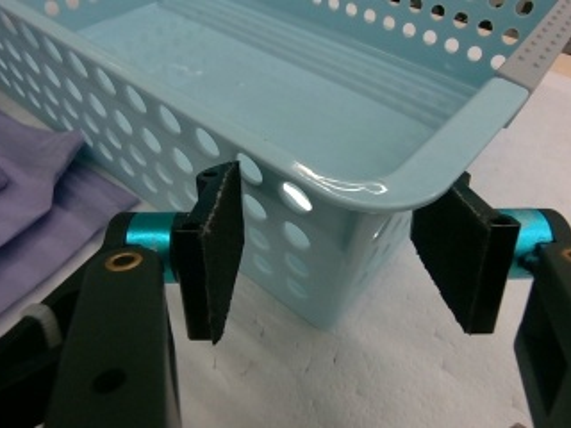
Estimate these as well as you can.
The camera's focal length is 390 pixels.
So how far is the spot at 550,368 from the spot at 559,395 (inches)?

0.3 inches.

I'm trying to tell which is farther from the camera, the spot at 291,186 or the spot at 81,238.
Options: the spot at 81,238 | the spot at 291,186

the spot at 81,238

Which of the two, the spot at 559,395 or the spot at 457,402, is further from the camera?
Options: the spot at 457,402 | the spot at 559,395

the spot at 457,402

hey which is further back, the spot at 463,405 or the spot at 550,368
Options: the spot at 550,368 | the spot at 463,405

the spot at 463,405

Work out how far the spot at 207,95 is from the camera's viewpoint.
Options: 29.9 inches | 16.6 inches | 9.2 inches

9.2 inches

